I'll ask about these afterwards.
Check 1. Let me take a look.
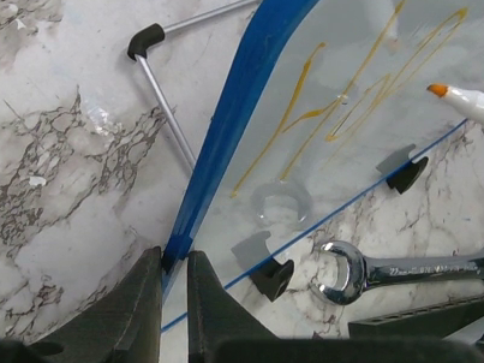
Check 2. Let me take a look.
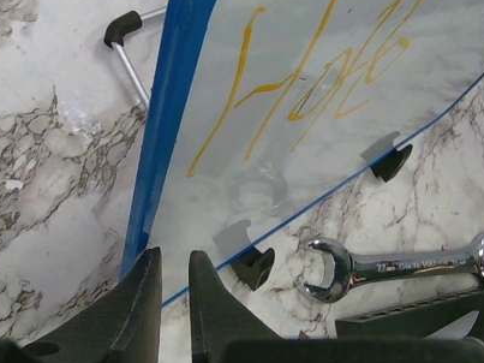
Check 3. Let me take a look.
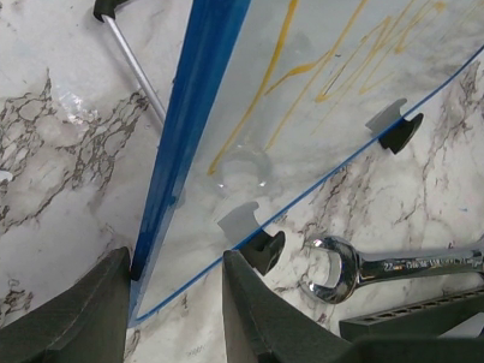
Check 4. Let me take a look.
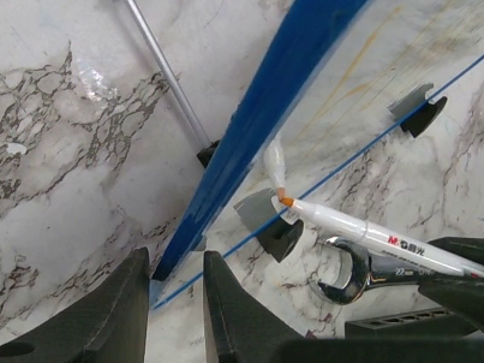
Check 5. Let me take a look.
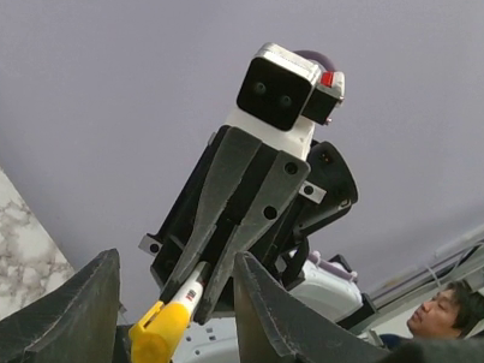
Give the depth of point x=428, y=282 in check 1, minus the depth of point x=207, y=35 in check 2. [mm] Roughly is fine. 287mm
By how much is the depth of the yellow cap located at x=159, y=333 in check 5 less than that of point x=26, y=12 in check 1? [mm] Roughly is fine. 117mm
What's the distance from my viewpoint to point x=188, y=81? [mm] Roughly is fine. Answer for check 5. 753mm
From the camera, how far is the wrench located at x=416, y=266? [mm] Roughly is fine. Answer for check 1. 352mm
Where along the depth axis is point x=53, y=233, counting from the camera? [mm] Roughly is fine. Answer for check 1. 232mm
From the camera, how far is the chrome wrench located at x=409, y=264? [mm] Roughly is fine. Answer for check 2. 351mm
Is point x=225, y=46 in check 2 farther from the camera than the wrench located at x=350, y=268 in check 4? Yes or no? no
